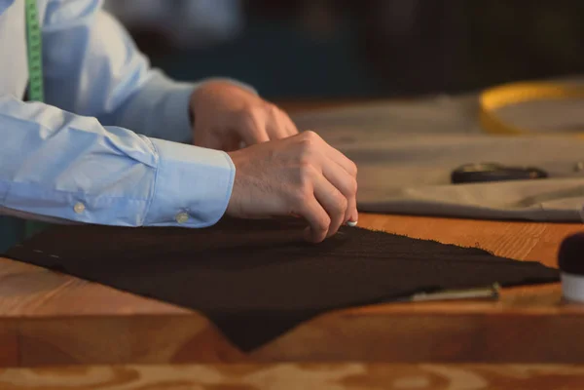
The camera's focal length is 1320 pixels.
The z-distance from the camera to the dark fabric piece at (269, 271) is 122 cm.
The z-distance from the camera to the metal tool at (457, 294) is 115 cm.
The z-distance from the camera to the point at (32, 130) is 133 cm.
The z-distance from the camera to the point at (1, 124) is 133 cm.
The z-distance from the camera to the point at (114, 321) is 113 cm.
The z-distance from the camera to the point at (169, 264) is 126 cm.
